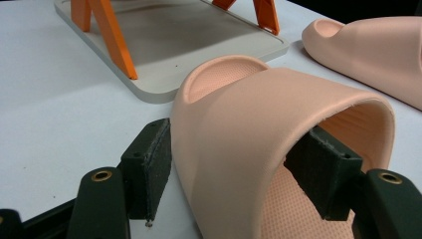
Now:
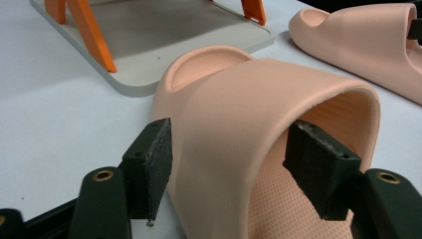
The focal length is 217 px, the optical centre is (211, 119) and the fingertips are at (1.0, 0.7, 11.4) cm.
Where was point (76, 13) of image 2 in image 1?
[101, 20]
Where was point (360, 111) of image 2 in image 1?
[374, 122]
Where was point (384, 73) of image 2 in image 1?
[398, 85]
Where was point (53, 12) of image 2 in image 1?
[78, 20]
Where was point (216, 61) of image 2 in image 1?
[233, 70]
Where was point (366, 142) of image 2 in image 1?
[381, 152]
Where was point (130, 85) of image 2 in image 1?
[150, 92]
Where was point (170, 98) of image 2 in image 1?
[187, 109]
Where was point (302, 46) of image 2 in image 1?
[315, 56]
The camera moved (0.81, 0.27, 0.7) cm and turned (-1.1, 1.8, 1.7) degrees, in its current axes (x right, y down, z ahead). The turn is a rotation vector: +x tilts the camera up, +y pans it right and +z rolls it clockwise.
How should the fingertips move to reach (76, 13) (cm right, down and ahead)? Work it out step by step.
Same point in image 1: (101, 20)
Lens distortion: small, but the parallax is too slight for a reliable depth
Estimated depth: about 17.7 cm
Right of the camera: about -11.1 cm
Down from the camera: about -8.8 cm
Offset = (right, down, depth) - fingertips = (-11.1, -8.8, 17.7) - (1.0, 0.7, 11.4) = (-12.1, -9.5, 6.3) cm
Would the fingertips close on that exact spot? no
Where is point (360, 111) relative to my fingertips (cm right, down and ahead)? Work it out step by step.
Same point in image 1: (374, 122)
Lens distortion: small
Corrected for the turn = (374, 122) rotated by (1.1, -1.8, -1.7) degrees = (364, 113)
Shift in x = 364 - 360 = 4 px, too small to triangulate
Estimated depth: about 11.2 cm
Right of the camera = (x - centre x) * depth / focal length = (360 - 211) * 11.2 / 217 = 7.7 cm
Down from the camera = (y - centre y) * depth / focal length = (111 - 119) * 11.2 / 217 = -0.4 cm
Offset = (right, down, depth) - fingertips = (7.7, -0.4, 11.2) - (1.0, 0.7, 11.4) = (6.7, -1.1, -0.2) cm
Would the fingertips close on that exact spot? no
